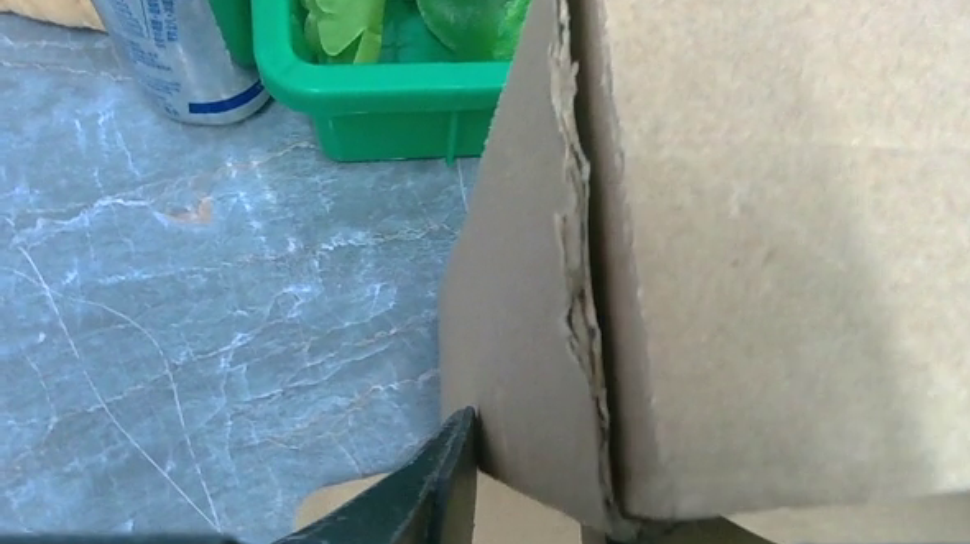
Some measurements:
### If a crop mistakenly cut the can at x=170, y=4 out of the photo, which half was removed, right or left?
Left

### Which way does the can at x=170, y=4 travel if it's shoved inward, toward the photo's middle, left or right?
Right

